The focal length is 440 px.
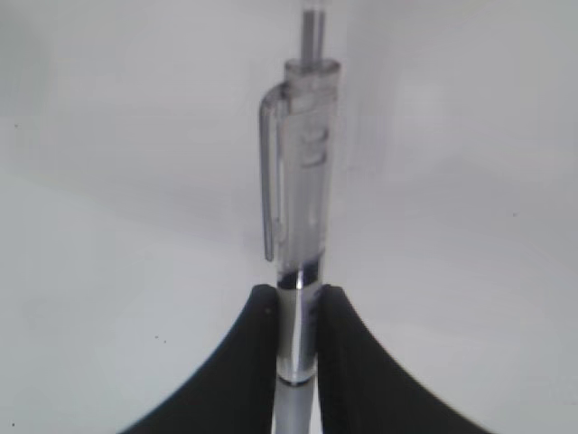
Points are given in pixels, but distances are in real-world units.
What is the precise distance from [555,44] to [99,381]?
0.711 ft

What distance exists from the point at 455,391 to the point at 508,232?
74 millimetres

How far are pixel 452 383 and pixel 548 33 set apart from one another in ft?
0.43

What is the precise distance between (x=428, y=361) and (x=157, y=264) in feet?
0.37

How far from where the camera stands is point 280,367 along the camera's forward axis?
0.12 m

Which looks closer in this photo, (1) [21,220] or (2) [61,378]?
(1) [21,220]

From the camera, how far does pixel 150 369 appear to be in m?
0.20

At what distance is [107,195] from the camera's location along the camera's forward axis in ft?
0.53

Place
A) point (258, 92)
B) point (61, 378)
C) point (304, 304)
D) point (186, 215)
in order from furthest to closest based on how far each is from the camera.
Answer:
1. point (61, 378)
2. point (186, 215)
3. point (258, 92)
4. point (304, 304)

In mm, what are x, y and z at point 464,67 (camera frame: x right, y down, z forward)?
(50, -39, 128)

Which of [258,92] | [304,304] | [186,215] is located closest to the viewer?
[304,304]

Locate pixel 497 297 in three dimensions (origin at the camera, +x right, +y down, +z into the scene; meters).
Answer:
(0.074, 0.034, 0.160)

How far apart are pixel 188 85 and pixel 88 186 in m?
0.06

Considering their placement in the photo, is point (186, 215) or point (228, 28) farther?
point (186, 215)

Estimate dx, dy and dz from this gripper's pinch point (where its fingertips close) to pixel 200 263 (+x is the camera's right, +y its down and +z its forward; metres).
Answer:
(-0.036, -0.009, 0.048)

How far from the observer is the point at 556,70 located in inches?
4.95

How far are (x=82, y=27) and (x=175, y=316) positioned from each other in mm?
111

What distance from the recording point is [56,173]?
0.16m

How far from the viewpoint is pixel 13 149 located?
0.16 metres

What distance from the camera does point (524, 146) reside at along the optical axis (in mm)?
136

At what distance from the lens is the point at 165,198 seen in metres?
0.16

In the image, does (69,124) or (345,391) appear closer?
(345,391)

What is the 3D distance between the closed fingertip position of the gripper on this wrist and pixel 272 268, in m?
0.05

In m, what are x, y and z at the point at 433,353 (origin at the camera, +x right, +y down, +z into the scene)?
(0.057, 0.059, 0.175)

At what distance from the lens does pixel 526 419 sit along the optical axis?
7.26 inches

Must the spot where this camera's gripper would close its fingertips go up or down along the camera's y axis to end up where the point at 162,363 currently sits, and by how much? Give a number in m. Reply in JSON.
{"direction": "down", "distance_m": 0.038}

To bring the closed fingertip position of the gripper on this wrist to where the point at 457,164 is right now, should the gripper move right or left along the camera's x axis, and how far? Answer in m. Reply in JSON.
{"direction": "right", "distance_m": 0.051}
